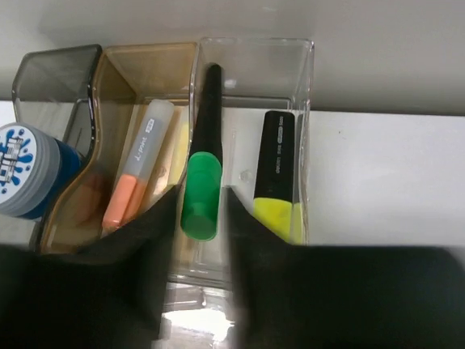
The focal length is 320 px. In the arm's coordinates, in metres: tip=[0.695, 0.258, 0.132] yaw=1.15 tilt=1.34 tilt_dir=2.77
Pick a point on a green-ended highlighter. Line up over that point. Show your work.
Green-ended highlighter: pixel (208, 138)
Where the gripper would land: (200, 193)
Gap right in the picture ≈ 0.005 m
Gap up in the picture ≈ 0.026 m
Picture right, in the arm's axes = (cos(yaw), sin(yaw)) = (cos(1.15), sin(1.15)) = (0.408, 0.913)
Picture up, in the arm's axes = (-sin(yaw), cos(yaw)) = (-0.913, 0.408)
Move = gap right × picture right + gap up × picture up = 0.005 × (0.408, 0.913) + 0.026 × (-0.913, 0.408) = (-0.022, 0.015) m
Target = tip + move = (0.695, 0.258) + (-0.022, 0.015) = (0.673, 0.273) m
Distance to move = √((-0.022)² + 0.015²) = 0.027 m
Lined up to begin with (within 0.02 m)? 0.027 ≥ 0.02, so no
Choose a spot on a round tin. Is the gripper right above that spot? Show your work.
Round tin: pixel (7, 171)
Where the gripper would land: (200, 193)
Gap right in the picture ≈ -0.141 m
Gap up in the picture ≈ 0.033 m
Picture right, in the arm's axes = (cos(yaw), sin(yaw)) = (cos(1.15), sin(1.15)) = (0.408, 0.913)
Picture up, in the arm's axes = (-sin(yaw), cos(yaw)) = (-0.913, 0.408)
Move = gap right × picture right + gap up × picture up = -0.141 × (0.408, 0.913) + 0.033 × (-0.913, 0.408) = (-0.088, -0.115) m
Target = tip + move = (0.695, 0.258) + (-0.088, -0.115) = (0.607, 0.143) m
Distance to move = √((-0.088)² + (-0.115)²) = 0.145 m
Lined up (within 0.02 m)? 0.145 ≥ 0.02, so no
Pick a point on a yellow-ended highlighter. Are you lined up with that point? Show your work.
Yellow-ended highlighter: pixel (276, 171)
Where the gripper would land: (200, 193)
Gap right in the picture ≈ 0.034 m
Gap up in the picture ≈ 0.042 m
Picture right, in the arm's axes = (cos(yaw), sin(yaw)) = (cos(1.15), sin(1.15)) = (0.408, 0.913)
Picture up, in the arm's axes = (-sin(yaw), cos(yaw)) = (-0.913, 0.408)
Move = gap right × picture right + gap up × picture up = 0.034 × (0.408, 0.913) + 0.042 × (-0.913, 0.408) = (-0.024, 0.048) m
Target = tip + move = (0.695, 0.258) + (-0.024, 0.048) = (0.671, 0.306) m
Distance to move = √((-0.024)² + 0.048²) = 0.054 m
Lined up (within 0.02 m)? 0.054 ≥ 0.02, so no
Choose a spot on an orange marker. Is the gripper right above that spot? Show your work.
Orange marker: pixel (137, 175)
Where the gripper would land: (200, 193)
Gap right in the picture ≈ -0.074 m
Gap up in the picture ≈ 0.047 m
Picture right, in the arm's axes = (cos(yaw), sin(yaw)) = (cos(1.15), sin(1.15)) = (0.408, 0.913)
Picture up, in the arm's axes = (-sin(yaw), cos(yaw)) = (-0.913, 0.408)
Move = gap right × picture right + gap up × picture up = -0.074 × (0.408, 0.913) + 0.047 × (-0.913, 0.408) = (-0.073, -0.048) m
Target = tip + move = (0.695, 0.258) + (-0.073, -0.048) = (0.622, 0.210) m
Distance to move = √((-0.073)² + (-0.048)²) = 0.087 m
Lined up (within 0.02 m)? 0.087 ≥ 0.02, so no
